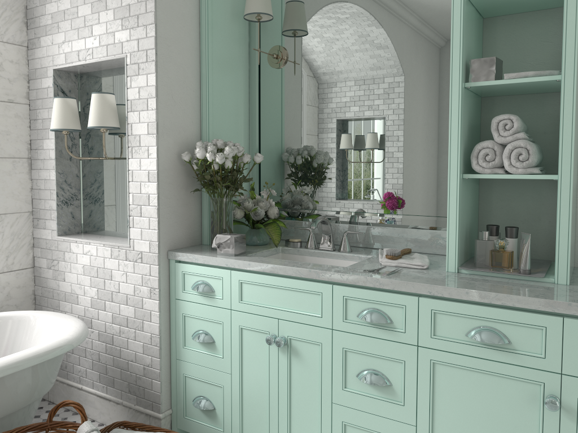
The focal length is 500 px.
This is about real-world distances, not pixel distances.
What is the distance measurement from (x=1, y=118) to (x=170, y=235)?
143 cm

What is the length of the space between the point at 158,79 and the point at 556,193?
7.06 feet

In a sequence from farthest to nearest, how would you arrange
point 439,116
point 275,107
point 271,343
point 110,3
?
point 275,107, point 110,3, point 439,116, point 271,343

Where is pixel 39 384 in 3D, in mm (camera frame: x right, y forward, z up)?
(-1220, 2443, -923)

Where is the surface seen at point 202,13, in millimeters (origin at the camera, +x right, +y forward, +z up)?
(-522, 3013, 1096)

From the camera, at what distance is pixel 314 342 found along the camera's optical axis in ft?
7.81

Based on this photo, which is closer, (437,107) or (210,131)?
(437,107)

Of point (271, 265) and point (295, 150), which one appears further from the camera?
point (295, 150)

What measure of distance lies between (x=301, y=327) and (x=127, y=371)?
125 cm

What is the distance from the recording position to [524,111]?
2510 millimetres

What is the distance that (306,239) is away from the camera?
3.20 metres

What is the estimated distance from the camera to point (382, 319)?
2.17 m

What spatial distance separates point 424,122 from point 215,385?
1.85m

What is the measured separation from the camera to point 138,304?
2.91 metres

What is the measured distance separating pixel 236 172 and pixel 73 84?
4.53ft

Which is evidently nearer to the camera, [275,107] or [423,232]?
[423,232]

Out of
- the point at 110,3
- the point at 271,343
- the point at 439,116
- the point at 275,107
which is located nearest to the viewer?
the point at 271,343

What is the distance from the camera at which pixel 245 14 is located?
3.02 meters

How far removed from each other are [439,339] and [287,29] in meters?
2.12

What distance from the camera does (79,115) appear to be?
11.1 ft

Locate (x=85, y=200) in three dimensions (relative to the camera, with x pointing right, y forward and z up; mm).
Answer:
(-1388, 3410, -38)

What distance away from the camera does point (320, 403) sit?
7.82ft

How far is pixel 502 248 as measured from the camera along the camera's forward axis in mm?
6675
